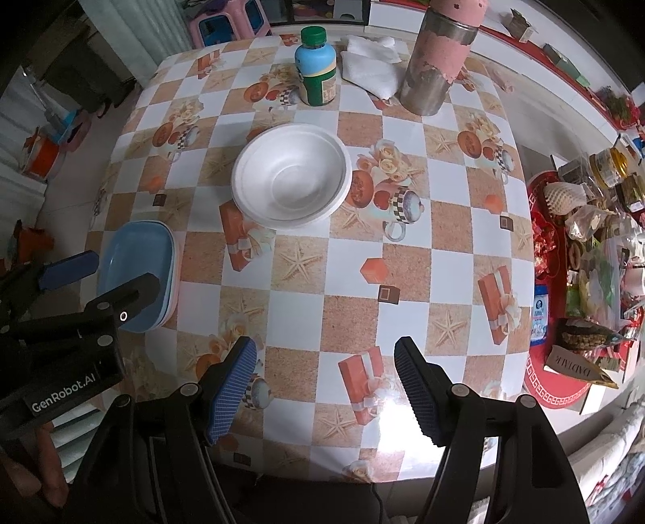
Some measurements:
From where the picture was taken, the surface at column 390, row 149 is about 29.7 centimetres away.
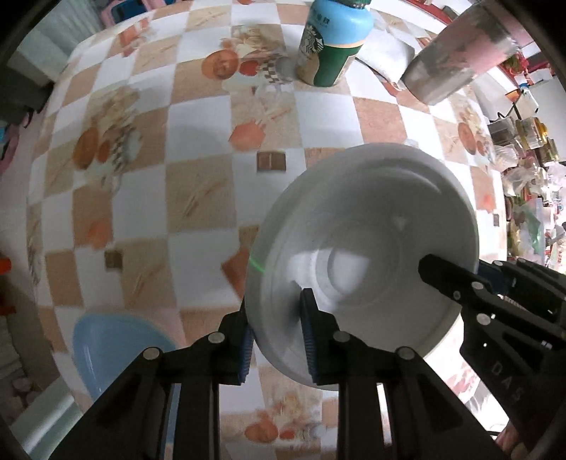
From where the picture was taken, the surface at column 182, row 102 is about 16.6 centimetres away.
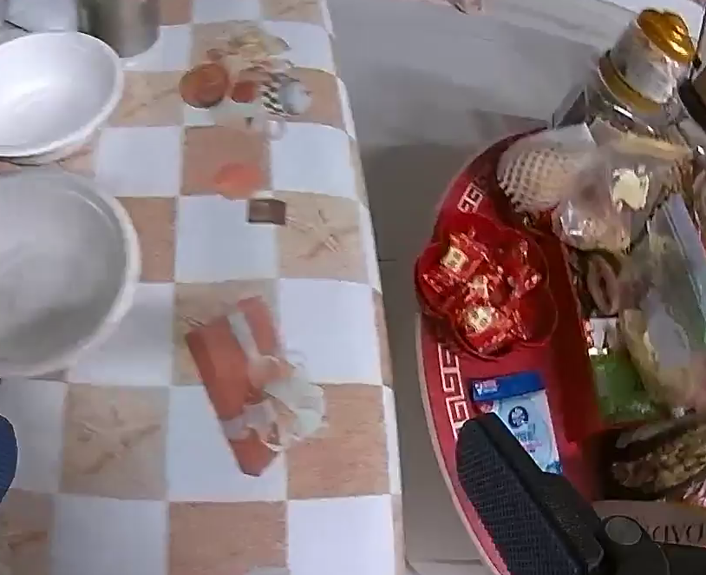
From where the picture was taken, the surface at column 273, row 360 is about 30.3 centimetres away.
